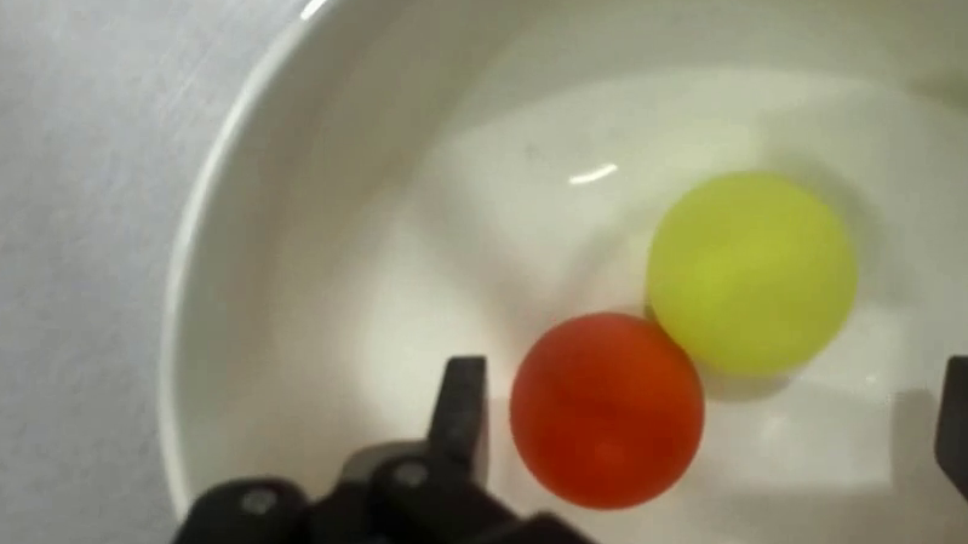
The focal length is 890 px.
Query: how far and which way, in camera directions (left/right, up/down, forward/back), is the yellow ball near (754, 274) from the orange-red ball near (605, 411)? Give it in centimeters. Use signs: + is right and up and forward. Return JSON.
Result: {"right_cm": 2.7, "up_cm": 2.6, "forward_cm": -0.7}
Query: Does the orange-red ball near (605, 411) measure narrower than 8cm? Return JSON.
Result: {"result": true}
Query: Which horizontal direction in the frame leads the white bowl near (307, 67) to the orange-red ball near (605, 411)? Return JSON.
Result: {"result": "right"}
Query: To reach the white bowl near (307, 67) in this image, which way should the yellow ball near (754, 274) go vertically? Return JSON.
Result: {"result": "up"}
